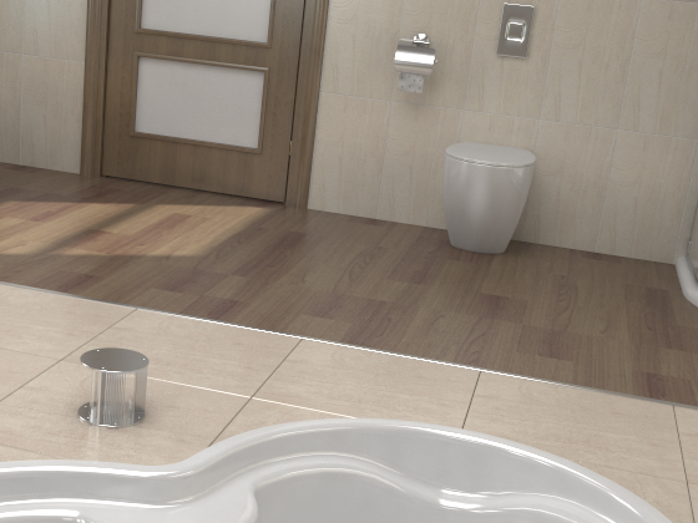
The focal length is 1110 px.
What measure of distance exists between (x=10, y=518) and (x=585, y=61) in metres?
3.11

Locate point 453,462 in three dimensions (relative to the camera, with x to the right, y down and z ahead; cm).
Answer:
(24, 46, 252)

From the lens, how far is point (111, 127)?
4.91m

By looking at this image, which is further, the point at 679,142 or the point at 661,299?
the point at 679,142

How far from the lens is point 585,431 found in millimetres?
2667

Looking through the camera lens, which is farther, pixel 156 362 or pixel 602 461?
pixel 156 362

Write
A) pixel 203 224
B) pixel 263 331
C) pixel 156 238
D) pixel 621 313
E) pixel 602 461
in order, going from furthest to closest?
pixel 203 224
pixel 156 238
pixel 621 313
pixel 263 331
pixel 602 461

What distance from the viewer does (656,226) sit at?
177 inches

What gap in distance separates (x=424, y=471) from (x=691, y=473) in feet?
1.93

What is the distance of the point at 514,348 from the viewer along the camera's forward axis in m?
3.23

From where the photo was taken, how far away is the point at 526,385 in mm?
2933

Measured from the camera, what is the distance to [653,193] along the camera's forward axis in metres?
4.48

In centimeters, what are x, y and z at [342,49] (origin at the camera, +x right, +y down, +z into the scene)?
(-3, -88, 461)

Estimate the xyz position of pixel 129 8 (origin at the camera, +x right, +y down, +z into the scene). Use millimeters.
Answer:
(-952, -1095, 4772)

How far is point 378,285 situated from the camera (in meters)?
3.72

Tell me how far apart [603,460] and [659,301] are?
153cm

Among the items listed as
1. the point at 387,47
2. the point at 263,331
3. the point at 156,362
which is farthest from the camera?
the point at 387,47

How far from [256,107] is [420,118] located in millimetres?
717

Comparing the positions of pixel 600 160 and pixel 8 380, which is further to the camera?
pixel 600 160

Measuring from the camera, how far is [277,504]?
2.37 m

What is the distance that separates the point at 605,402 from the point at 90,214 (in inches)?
87.3

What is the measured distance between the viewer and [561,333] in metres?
3.43

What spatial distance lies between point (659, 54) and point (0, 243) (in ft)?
8.43
